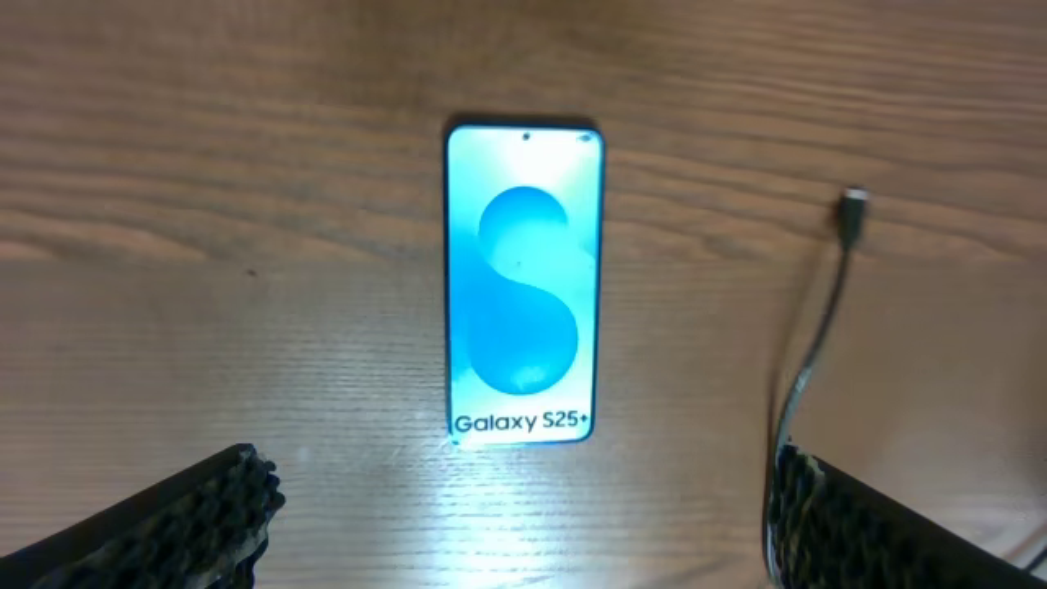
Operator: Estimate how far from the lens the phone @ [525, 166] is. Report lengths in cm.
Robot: 24.4cm
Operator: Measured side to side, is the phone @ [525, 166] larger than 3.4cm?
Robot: yes
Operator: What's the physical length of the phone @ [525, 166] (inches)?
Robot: 6.1in
